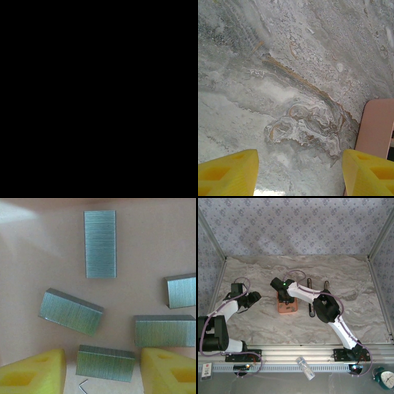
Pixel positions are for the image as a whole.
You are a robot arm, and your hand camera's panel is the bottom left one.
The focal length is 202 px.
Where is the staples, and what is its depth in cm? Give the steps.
Position in the image: (100, 244)
Edges: (99, 211), (101, 278)
Apparent span = √((101 − 99)² + (278 − 211)²) = 67 px
Actual span ≈ 2.6 cm
Distance = focal length × actual span ÷ apparent span = 202 × 2.6 ÷ 67 = 7.8 cm
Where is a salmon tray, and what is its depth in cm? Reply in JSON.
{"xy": [12, 271], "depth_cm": 8.9}
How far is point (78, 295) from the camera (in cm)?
8.9
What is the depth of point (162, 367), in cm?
7.0
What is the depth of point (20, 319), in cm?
9.4
